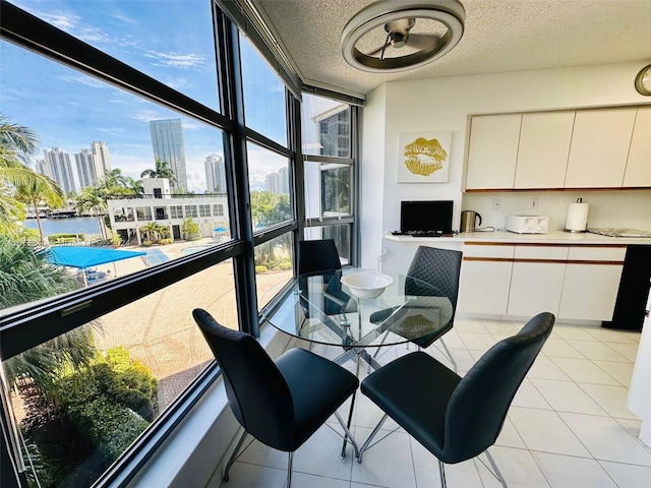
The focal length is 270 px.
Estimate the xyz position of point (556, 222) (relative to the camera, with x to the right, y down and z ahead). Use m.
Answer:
(2.63, -0.25, 3.02)

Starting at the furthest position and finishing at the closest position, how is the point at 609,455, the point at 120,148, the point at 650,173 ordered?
the point at 650,173, the point at 609,455, the point at 120,148

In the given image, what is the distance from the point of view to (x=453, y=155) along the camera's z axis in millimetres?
2824

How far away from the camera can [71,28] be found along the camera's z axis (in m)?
0.77

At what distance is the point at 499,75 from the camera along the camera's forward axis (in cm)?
265

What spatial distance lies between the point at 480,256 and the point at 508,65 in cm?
183

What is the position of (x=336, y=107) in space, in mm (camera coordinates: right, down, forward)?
(126, -1619, 3143)

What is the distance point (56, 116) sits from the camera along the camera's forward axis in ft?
2.46

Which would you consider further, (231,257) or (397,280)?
(397,280)

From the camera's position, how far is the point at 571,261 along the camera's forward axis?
2576mm

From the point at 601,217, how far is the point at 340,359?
3.30 m

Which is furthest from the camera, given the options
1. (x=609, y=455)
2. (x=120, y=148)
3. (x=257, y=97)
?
(x=257, y=97)

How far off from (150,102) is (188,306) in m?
0.92

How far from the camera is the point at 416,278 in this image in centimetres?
229

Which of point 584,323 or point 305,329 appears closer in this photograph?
point 305,329

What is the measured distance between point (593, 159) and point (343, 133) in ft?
8.43

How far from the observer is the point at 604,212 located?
2.90 m

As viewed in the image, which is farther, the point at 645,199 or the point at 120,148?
the point at 645,199

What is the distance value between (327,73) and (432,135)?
4.11ft

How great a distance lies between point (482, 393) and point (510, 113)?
9.68ft

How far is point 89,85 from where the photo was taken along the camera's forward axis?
2.73 feet

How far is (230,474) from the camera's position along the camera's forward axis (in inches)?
52.4

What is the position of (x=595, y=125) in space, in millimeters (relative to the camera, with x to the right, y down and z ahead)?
(2635, -1156, 2592)
